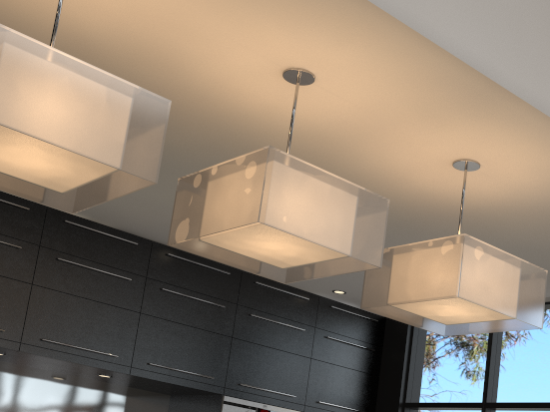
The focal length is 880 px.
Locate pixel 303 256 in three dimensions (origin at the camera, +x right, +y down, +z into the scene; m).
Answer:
(0.10, 0.18, 3.18)

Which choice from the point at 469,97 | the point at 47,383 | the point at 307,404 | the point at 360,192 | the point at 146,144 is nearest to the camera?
the point at 146,144

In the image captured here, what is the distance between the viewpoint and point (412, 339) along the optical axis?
22.0ft

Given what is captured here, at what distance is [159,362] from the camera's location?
5.63 meters

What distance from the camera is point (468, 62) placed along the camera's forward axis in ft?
10.1

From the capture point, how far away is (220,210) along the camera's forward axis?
2.96 m

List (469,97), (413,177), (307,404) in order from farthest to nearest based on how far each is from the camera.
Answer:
1. (307,404)
2. (413,177)
3. (469,97)

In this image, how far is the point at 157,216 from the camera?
529 centimetres

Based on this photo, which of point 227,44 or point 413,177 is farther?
point 413,177

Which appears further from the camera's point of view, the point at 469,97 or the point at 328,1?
the point at 469,97

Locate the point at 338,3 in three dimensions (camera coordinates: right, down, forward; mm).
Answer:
(202, -621, 2852)

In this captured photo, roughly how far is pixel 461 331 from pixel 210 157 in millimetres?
1430

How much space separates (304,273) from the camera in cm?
339

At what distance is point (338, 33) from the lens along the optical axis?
9.90 ft

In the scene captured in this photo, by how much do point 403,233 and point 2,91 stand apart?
2955 mm

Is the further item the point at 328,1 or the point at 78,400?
the point at 78,400

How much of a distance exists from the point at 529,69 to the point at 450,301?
93 cm

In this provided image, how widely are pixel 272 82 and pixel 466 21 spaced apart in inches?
29.9

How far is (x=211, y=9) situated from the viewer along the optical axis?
9.87 ft

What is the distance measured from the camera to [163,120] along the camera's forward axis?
103 inches

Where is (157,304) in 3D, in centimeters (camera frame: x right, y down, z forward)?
(-76, 64, 570)

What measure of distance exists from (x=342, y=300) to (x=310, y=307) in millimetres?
297

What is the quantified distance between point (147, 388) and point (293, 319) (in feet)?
3.78
